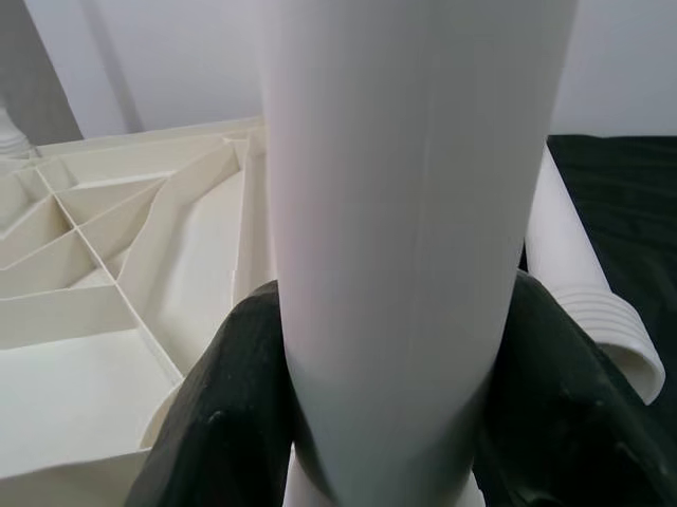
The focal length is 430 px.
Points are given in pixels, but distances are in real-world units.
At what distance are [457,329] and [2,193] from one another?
16.86 inches

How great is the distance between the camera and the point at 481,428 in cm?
6.7

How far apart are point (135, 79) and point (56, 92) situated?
5.46 inches

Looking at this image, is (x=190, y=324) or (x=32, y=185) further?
(x=32, y=185)

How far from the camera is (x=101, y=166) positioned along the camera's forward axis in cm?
39.1

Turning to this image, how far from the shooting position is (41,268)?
25.2cm

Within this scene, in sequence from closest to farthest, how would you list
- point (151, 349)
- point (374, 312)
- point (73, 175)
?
point (374, 312) < point (151, 349) < point (73, 175)

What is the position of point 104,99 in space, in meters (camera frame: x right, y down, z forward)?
(-0.309, -0.194, 0.562)

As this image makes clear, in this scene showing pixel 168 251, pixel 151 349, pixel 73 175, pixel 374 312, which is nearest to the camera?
pixel 374 312

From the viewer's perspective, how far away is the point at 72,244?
0.269 metres

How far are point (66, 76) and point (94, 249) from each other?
1.417 feet

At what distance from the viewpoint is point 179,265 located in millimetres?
264

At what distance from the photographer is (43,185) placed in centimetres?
38.0

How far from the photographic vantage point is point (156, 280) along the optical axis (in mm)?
250

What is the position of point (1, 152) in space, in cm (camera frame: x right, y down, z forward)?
(-31.5, -8.8, 39.8)

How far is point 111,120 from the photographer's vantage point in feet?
1.888

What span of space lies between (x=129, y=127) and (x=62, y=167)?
195 mm

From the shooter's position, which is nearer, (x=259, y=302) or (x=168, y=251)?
(x=259, y=302)

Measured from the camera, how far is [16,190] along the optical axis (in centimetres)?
36.4

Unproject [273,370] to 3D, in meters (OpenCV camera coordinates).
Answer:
(-0.009, 0.018, 0.061)

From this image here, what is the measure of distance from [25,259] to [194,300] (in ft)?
0.365

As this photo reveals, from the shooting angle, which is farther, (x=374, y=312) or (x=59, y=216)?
(x=59, y=216)

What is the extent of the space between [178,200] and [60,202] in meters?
0.090
